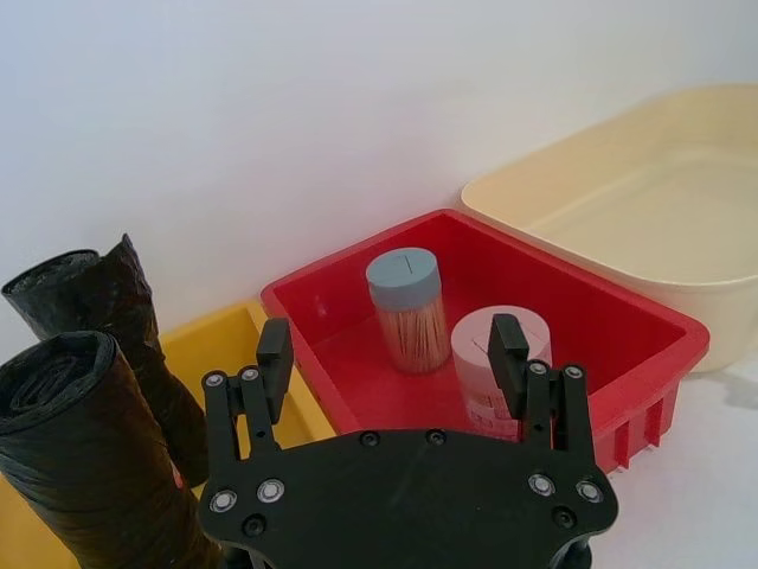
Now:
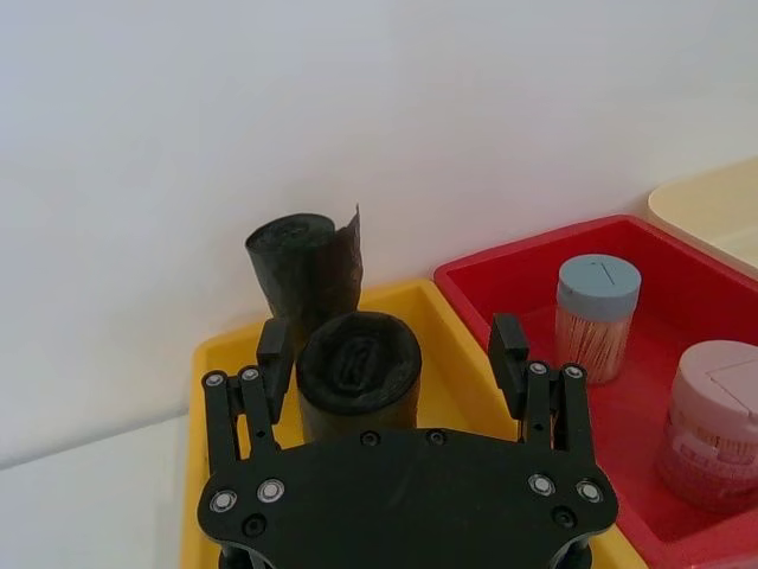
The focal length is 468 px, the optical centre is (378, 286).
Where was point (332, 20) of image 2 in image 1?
[85, 57]
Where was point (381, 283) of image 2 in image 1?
[208, 311]
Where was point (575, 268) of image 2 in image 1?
[380, 265]
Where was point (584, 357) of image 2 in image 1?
[405, 348]
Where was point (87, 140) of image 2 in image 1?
out of view
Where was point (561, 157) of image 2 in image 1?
[371, 163]
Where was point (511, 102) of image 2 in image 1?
[303, 118]
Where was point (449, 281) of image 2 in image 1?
[274, 299]
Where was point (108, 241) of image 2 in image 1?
out of view
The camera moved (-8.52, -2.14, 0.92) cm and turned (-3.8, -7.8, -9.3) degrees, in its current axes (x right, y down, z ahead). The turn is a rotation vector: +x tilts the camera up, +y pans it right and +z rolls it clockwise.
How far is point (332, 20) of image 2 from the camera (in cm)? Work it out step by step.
Match in image 1: (85, 57)
Lens distortion: small
Corrected for the turn = (85, 57) rotated by (3.8, 7.8, 9.3) degrees = (199, -4)
Parallax in x = 199 - 332 = -133 px
Pixels from centre = 199 - 378 = -179 px
Depth = (focal length · move right - pixels from centre · move ahead) / parallax = (468 · (-8.52) - (-179) · 0.92) / (-133) = (-3987.36 - (-164.68)) / (-133) = -3822.68 / (-133) = 28.7 cm
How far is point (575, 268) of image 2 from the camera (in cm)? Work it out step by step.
Match in image 1: (380, 265)
Lens distortion: small
Corrected for the turn = (380, 265) rotated by (3.8, 7.8, 9.3) degrees = (450, 239)
Parallax in x = 450 - 575 = -125 px
Pixels from centre = 450 - 378 = 72 px
Depth = (focal length · move right - pixels from centre · move ahead) / parallax = (468 · (-8.52) - 72 · 0.92) / (-125) = (-3987.36 - 66.24) / (-125) = -4053.6 / (-125) = 32.4 cm
